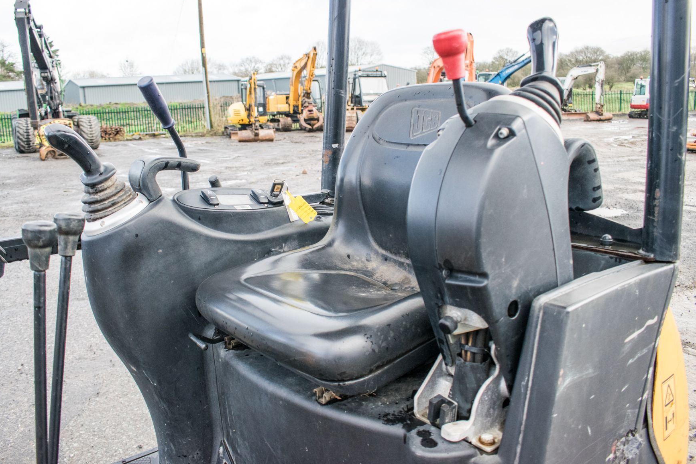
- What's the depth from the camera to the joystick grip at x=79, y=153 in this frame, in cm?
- Estimated at 158 cm.
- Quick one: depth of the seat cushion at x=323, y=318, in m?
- About 1.47 m.
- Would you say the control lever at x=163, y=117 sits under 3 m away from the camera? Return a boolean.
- true
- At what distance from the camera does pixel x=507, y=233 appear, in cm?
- Looks like 126 cm.
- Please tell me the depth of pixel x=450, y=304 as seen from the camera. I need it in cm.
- The camera is 129 cm from pixel x=450, y=304.
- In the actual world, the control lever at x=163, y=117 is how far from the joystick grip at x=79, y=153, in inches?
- Best guess: 9 in.
